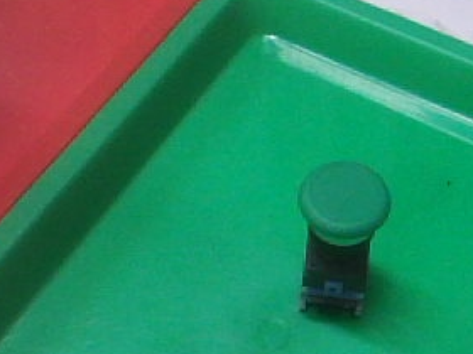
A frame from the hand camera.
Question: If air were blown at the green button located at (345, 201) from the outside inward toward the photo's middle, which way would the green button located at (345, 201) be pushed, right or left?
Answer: left

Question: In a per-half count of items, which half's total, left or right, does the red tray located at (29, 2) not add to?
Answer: right

